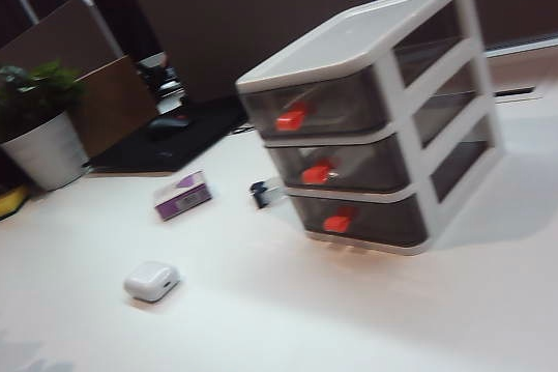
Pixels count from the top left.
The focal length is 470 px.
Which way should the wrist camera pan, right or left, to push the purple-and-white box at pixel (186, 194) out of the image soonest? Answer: right
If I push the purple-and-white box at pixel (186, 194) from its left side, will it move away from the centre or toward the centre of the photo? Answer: toward the centre
